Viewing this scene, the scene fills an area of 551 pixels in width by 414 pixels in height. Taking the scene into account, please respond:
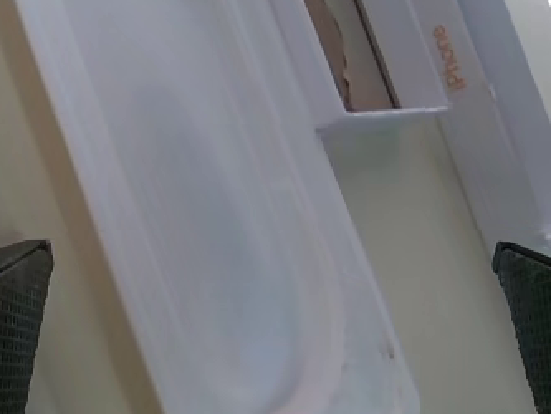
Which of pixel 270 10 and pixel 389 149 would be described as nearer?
pixel 270 10

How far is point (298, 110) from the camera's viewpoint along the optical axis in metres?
0.193

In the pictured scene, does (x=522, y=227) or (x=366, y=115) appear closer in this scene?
(x=366, y=115)

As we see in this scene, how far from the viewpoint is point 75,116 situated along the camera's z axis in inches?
4.47

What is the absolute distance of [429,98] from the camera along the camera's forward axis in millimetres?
308

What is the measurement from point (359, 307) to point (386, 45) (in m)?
0.157

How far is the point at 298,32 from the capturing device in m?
0.196

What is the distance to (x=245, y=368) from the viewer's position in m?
0.145

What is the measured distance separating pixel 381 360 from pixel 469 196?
182 millimetres

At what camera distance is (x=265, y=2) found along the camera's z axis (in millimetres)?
196

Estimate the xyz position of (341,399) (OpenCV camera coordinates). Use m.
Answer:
(0.017, 0.050, 0.170)

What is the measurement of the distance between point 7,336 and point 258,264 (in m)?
0.091

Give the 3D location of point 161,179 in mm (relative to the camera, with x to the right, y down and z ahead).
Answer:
(-25, -6, 140)

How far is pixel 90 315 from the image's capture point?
113 millimetres

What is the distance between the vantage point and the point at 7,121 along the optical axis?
11.3 cm

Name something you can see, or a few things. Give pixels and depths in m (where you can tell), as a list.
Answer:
- lid (480, 55)
- white insert (179, 221)
- white box (321, 5): 0.266 m

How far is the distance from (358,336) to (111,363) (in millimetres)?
89
